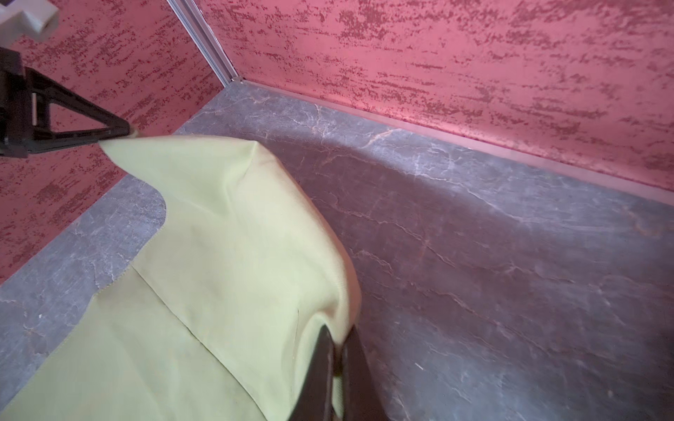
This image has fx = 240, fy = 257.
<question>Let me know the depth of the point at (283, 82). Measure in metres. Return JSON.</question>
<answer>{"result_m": 0.493}</answer>
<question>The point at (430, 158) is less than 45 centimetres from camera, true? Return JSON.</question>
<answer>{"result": true}</answer>
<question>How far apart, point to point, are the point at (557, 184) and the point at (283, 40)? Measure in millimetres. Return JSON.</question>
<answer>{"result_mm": 413}</answer>
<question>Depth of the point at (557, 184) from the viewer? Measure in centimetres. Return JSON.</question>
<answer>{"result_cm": 22.3}</answer>
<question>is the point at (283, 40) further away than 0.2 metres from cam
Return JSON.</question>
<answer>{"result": true}</answer>
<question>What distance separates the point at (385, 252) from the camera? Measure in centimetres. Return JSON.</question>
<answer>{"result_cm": 23.8}</answer>
